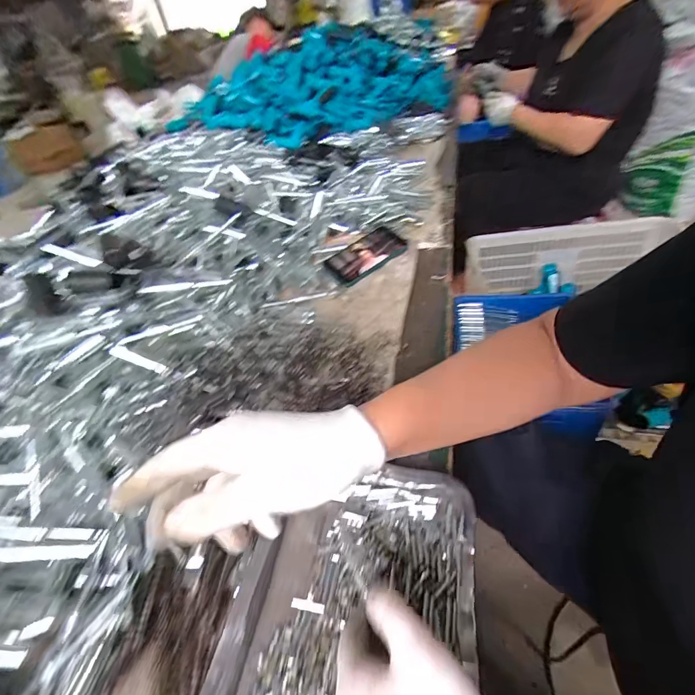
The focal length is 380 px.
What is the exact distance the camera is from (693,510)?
0.404 meters

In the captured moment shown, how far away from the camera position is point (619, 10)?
0.981 m

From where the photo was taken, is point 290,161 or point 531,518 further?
point 290,161

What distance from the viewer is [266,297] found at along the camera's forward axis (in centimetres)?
65.8

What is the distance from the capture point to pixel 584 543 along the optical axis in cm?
46.1

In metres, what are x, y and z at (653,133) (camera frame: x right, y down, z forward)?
(1.209, -0.844, 1.492)

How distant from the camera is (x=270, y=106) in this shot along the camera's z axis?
1258 millimetres

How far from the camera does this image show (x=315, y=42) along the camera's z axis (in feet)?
4.040

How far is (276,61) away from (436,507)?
5.087ft

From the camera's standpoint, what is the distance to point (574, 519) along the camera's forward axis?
0.471 metres

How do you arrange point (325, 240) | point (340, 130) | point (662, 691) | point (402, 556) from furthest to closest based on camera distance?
1. point (340, 130)
2. point (325, 240)
3. point (662, 691)
4. point (402, 556)

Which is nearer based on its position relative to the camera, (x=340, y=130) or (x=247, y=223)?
(x=247, y=223)

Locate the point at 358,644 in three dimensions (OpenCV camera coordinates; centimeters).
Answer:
(0.7, 19.3, 24.6)

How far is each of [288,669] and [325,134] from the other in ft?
4.447

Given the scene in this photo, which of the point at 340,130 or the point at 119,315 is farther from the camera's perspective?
the point at 340,130

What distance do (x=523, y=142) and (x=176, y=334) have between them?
1148mm

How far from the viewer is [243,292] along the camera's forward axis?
2.040 ft

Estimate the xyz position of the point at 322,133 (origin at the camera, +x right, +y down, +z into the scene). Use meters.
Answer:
(-0.083, -0.705, 1.246)

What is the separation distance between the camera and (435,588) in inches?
12.20

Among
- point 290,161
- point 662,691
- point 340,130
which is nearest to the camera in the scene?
point 662,691

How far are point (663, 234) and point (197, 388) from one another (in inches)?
57.71

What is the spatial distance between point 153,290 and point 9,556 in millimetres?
347

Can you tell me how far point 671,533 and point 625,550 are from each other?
5.0 cm
